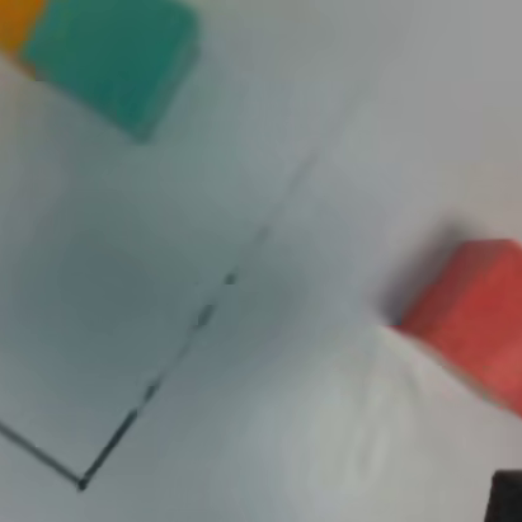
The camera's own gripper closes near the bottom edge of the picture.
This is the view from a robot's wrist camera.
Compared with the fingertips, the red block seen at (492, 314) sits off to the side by ten centimetres to the right.
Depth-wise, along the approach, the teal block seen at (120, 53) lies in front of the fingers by fifteen centimetres.
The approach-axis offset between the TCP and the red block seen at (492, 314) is eleven centimetres.
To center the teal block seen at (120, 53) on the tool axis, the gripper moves two centimetres to the left and five centimetres up.
